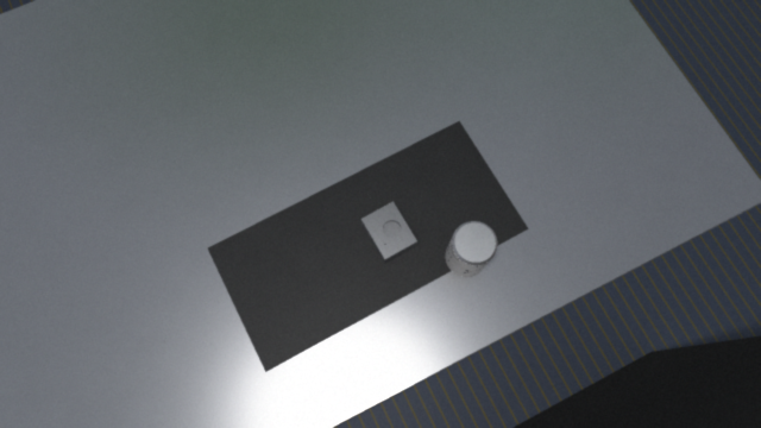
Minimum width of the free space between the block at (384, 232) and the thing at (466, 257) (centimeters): 5.3
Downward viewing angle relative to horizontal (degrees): 73
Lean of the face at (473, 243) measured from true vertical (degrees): 90
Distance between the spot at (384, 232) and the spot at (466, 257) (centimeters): 16.9
